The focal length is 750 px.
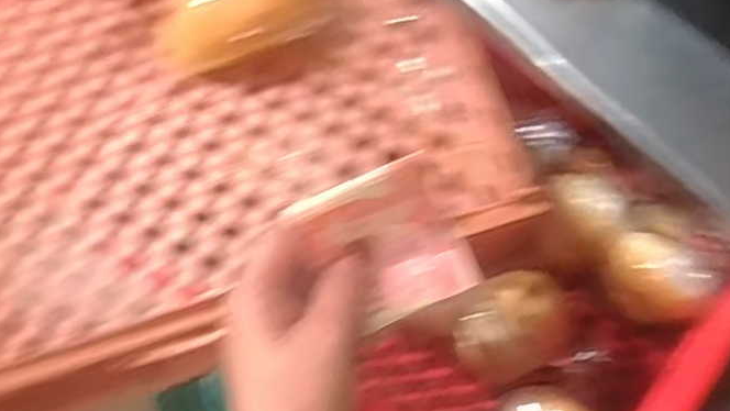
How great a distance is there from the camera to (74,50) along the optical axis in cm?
69.1

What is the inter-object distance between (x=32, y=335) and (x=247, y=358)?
338 mm

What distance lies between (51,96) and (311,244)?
0.41 m

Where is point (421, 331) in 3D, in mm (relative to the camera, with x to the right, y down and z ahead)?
(55, 119, 703)

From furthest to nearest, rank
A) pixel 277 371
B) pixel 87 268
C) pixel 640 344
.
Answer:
pixel 640 344
pixel 87 268
pixel 277 371

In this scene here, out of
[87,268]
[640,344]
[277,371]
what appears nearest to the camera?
[277,371]

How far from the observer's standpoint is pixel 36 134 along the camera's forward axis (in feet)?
2.19

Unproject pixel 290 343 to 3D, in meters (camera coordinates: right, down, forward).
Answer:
(-0.030, 0.059, 0.325)

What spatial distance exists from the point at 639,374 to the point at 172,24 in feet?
1.76

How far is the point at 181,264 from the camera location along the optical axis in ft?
1.99

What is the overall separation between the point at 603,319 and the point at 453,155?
25.8 centimetres

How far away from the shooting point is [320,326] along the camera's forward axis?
33.0 cm

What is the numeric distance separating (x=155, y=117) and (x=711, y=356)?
1.572 feet

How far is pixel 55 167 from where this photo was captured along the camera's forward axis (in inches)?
25.79

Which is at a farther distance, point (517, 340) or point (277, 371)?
point (517, 340)

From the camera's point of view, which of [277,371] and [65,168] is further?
[65,168]

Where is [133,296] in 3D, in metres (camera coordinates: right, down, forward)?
(-0.171, 0.069, 0.600)

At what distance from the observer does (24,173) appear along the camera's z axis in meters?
0.66

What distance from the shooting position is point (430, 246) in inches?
14.56

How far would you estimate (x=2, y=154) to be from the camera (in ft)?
2.18

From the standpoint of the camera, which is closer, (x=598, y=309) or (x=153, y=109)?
(x=153, y=109)

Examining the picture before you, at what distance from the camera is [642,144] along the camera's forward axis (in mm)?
466

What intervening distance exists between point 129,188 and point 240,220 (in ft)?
0.31
